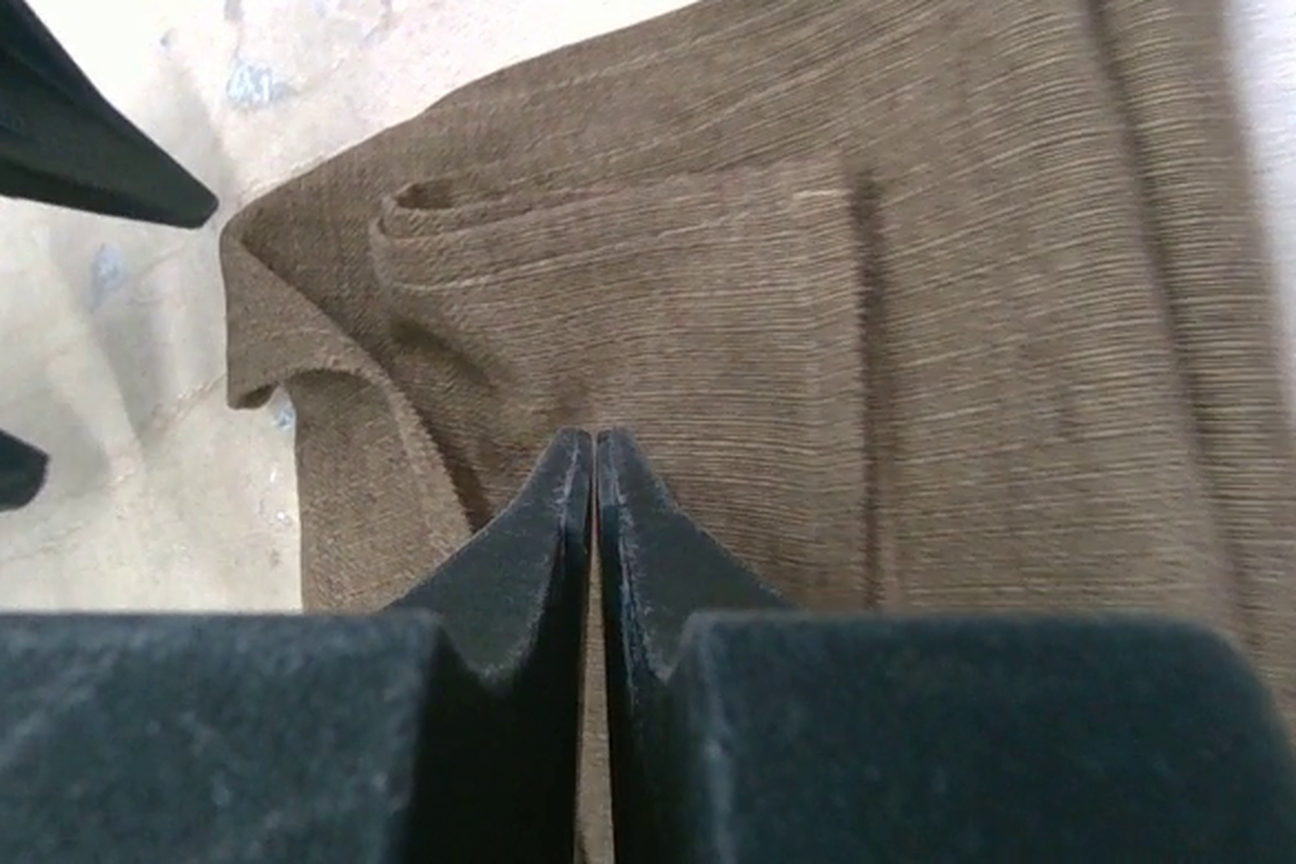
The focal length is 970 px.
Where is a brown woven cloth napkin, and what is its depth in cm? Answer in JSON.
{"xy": [829, 231], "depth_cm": 14.7}
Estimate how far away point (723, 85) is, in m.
0.166
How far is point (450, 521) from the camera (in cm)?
17.5
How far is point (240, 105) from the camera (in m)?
0.243
